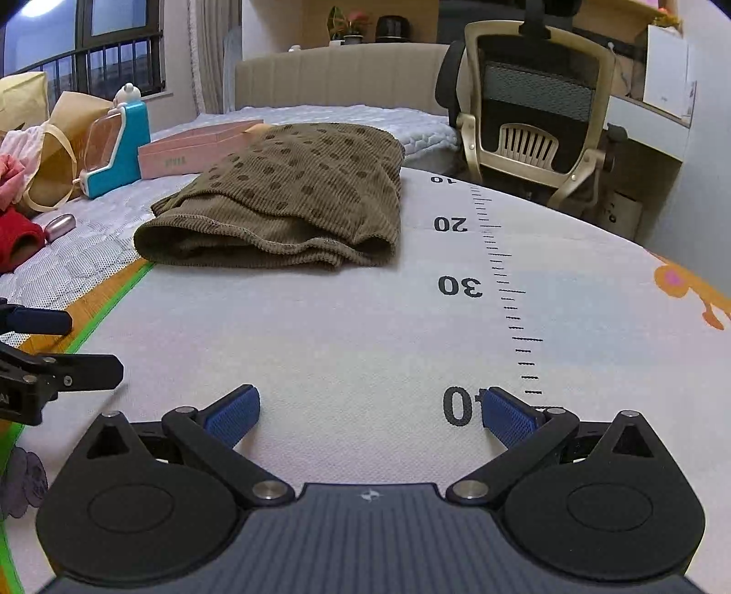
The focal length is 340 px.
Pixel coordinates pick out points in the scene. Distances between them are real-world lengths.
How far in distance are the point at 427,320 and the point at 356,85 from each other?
5.142 ft

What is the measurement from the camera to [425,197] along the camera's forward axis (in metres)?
0.336

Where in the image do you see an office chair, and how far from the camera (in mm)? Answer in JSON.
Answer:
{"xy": [530, 114], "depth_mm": 849}

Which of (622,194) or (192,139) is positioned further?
(622,194)

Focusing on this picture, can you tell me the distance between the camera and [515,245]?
0.270m

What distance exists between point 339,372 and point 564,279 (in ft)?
0.615

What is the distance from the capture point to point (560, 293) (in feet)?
0.726

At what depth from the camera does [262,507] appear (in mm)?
52

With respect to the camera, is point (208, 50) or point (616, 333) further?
point (208, 50)

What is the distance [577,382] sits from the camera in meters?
0.162

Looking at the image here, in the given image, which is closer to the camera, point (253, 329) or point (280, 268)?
point (253, 329)

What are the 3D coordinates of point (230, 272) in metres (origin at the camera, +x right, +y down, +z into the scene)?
(-0.105, -0.029, 0.240)

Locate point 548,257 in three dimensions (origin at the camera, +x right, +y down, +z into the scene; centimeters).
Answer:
(15.1, -4.5, 25.7)

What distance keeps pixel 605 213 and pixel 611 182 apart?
0.580 feet

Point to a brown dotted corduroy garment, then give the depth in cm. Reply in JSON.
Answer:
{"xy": [293, 201], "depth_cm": 24.0}

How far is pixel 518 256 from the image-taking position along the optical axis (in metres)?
0.257

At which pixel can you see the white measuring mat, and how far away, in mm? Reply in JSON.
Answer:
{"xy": [366, 329], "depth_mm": 193}

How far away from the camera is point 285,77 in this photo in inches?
59.22

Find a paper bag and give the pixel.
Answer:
[55,146]

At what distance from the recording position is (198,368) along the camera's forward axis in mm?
167

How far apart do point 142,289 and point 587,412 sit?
313 mm
